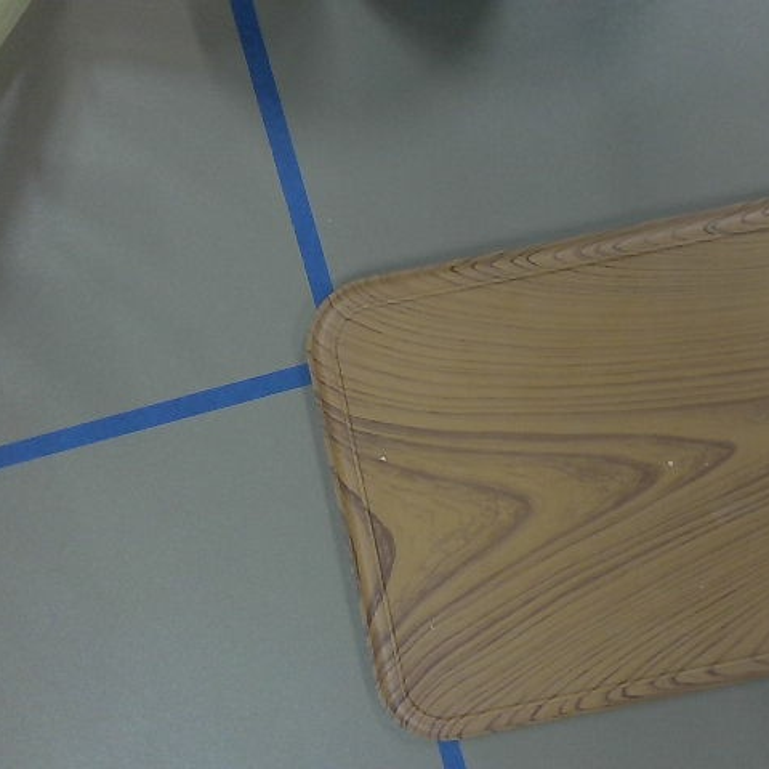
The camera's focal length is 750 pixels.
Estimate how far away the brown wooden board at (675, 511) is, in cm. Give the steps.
True size ≈ 21.4 cm
Edge pixels: (619, 231), (711, 685)
Size in the image = √((711 - 619)² + (685 - 231)²) = 463 px
Distance = focal length · true size / size in the image = 750 · 21.4 / 463 = 34.7 cm
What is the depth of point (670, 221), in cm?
34.0
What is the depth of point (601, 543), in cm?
34.1
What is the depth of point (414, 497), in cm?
34.0
